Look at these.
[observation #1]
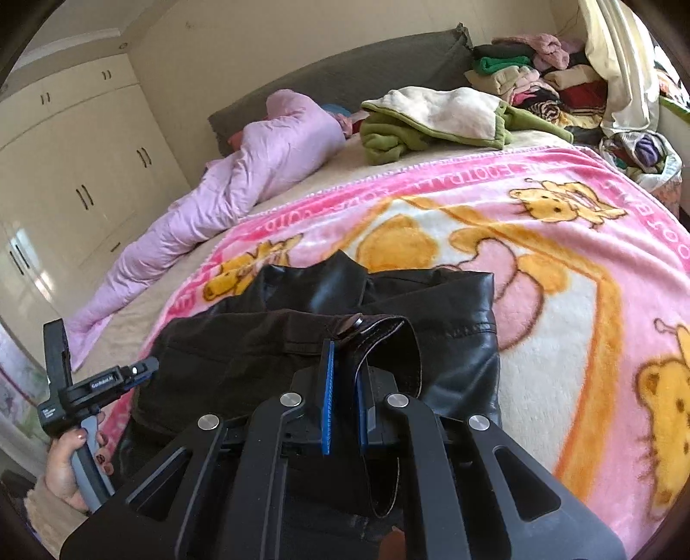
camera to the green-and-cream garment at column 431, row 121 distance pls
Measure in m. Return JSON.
{"value_m": 0.674}
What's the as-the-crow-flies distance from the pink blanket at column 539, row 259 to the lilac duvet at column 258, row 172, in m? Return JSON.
{"value_m": 0.823}
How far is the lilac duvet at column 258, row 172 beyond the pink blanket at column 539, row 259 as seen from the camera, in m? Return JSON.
{"value_m": 0.545}
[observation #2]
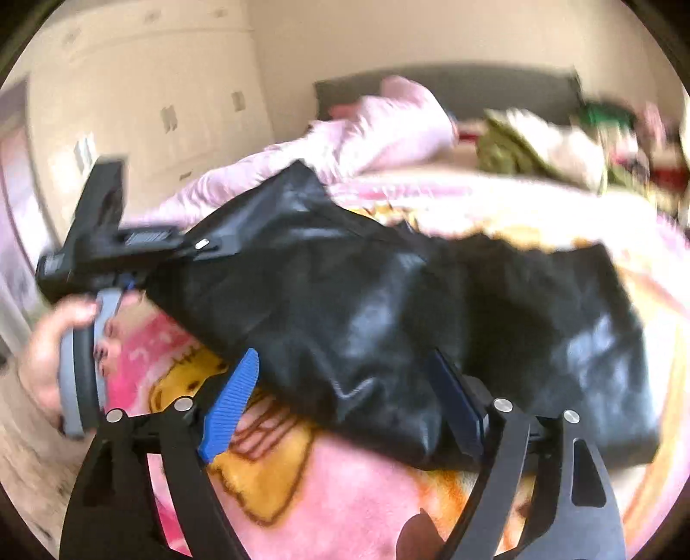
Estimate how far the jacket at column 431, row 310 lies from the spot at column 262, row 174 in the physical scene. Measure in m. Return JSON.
{"value_m": 0.729}
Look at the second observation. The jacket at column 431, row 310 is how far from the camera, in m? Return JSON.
{"value_m": 0.203}
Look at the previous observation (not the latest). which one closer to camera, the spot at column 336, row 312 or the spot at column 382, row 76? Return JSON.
{"value": "spot at column 336, row 312"}
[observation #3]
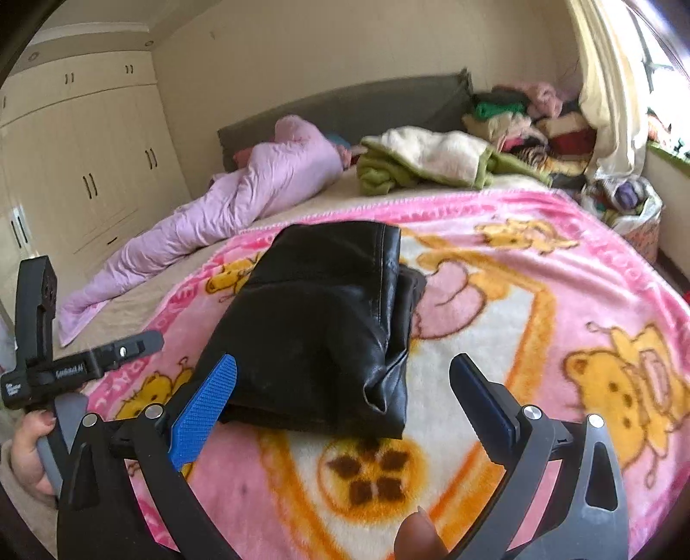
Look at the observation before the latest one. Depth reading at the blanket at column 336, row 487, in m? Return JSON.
{"value_m": 0.130}
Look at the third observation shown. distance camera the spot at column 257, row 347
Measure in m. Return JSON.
{"value_m": 0.224}
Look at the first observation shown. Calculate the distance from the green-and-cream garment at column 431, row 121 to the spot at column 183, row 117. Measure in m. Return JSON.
{"value_m": 2.506}
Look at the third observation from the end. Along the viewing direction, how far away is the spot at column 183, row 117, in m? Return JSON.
{"value_m": 1.898}
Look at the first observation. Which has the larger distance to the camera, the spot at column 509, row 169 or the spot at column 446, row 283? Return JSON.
{"value": "spot at column 509, row 169"}
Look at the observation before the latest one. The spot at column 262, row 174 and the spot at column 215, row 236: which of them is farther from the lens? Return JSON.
{"value": "spot at column 262, row 174"}
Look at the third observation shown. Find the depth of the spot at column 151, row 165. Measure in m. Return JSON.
{"value_m": 1.951}
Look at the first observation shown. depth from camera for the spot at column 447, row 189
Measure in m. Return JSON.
{"value_m": 0.451}
